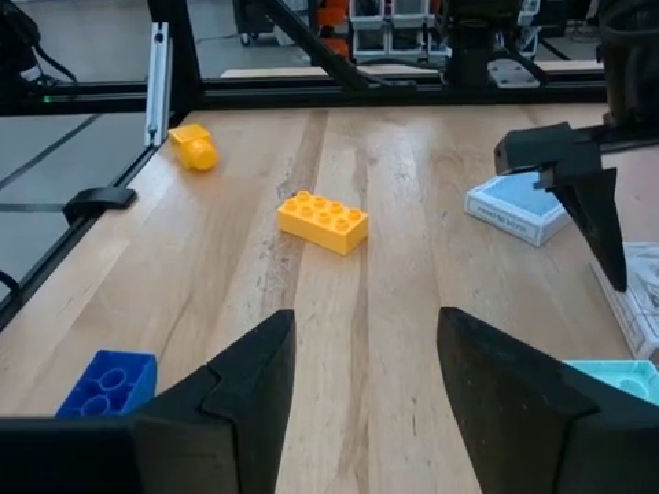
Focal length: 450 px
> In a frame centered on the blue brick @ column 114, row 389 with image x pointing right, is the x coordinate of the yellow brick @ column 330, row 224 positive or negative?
positive
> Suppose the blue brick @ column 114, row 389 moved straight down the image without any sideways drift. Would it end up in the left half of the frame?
yes
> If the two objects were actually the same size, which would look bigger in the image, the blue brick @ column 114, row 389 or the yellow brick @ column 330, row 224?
the blue brick
